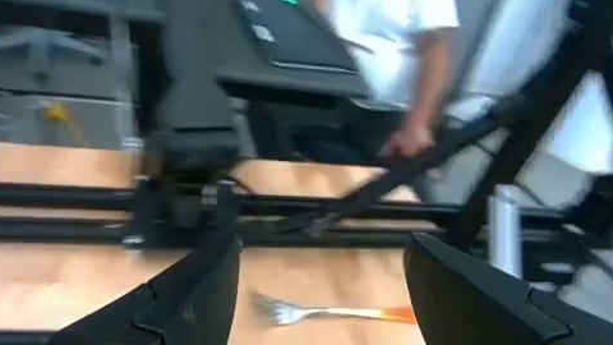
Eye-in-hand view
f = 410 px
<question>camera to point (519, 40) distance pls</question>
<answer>Close to 300.5 cm.</answer>
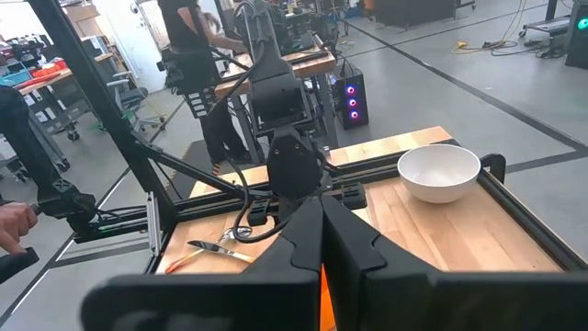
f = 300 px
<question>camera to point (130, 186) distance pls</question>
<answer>Close to 293.7 cm.</answer>
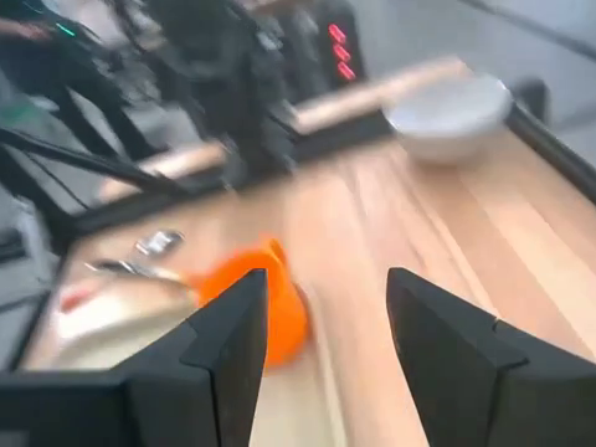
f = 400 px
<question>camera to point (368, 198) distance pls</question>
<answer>Close to 55.0 cm.</answer>
